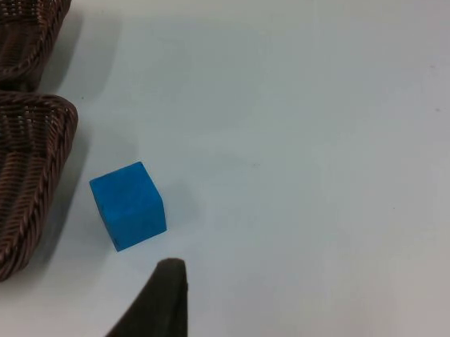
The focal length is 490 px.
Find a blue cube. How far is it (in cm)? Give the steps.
Position in the image: (126, 194)
Edges: (115, 170), (144, 239)
Apparent size = sqrt((144 - 115)**2 + (239 - 170)**2) = 75 px
Physical size ~ 6.7 cm
Distance from the camera = focal length * physical size / apparent size = 490 * 6.7 / 75 = 43.8 cm
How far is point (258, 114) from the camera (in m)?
0.542
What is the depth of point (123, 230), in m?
0.412
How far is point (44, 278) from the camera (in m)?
0.420
